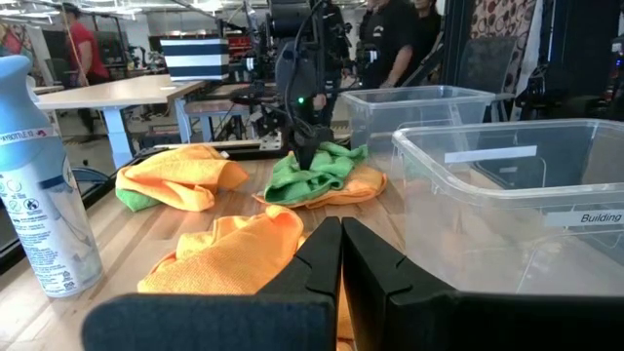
Lateral offset, tool tip to the spray can?
274 mm left
The spray can — how far ahead of the fingertips along the approach axis?
179 mm
